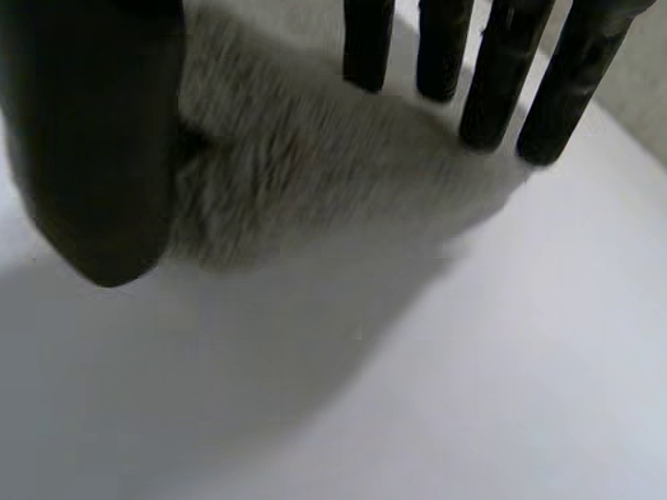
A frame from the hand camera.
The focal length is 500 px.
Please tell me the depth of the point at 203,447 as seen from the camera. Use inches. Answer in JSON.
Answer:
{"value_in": 8.9}
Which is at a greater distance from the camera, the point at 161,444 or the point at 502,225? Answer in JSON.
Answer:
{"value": "point at 502,225"}
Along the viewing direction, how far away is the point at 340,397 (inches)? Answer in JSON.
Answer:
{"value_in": 10.2}
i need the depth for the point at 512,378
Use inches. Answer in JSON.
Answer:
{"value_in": 12.0}
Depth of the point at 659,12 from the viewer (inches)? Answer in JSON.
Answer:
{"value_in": 19.6}
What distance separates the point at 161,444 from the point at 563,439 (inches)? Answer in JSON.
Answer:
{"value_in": 9.0}
